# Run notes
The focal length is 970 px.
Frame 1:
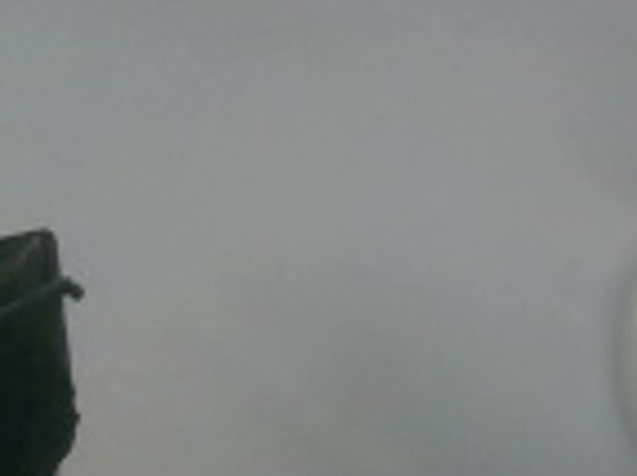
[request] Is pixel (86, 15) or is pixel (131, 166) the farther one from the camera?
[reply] pixel (86, 15)
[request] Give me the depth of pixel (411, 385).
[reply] 10.1 inches
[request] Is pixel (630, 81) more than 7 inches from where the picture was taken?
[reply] yes
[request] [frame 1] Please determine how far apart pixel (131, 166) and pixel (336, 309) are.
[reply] 3.5 inches
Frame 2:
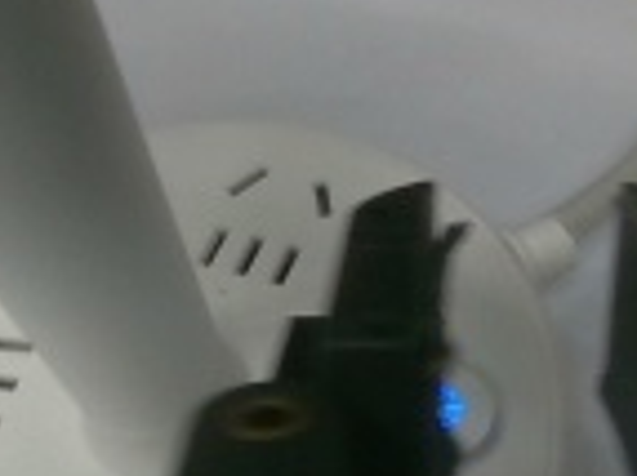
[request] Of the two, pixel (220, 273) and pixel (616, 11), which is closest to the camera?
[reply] pixel (220, 273)
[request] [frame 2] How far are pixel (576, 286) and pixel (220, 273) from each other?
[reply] 2.8 inches
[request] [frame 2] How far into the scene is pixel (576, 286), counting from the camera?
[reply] 7.2 inches
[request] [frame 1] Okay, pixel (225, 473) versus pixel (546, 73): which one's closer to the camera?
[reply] pixel (225, 473)
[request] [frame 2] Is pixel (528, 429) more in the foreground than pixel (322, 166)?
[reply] yes
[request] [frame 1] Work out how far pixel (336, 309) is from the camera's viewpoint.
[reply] 10.9 inches
